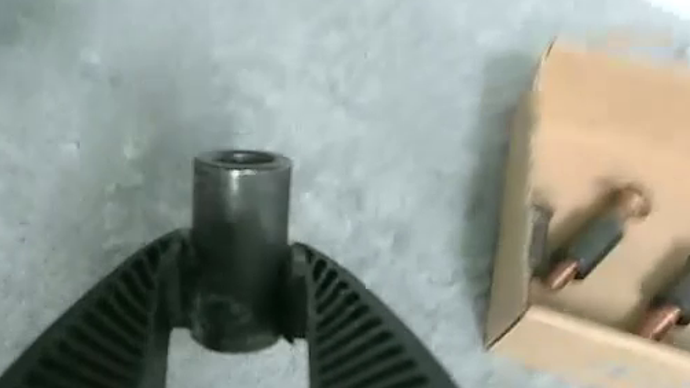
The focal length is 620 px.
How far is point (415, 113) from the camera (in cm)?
35.0
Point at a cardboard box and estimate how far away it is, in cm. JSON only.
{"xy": [605, 121], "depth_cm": 34.4}
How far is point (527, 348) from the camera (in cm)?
26.3
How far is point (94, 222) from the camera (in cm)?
30.2
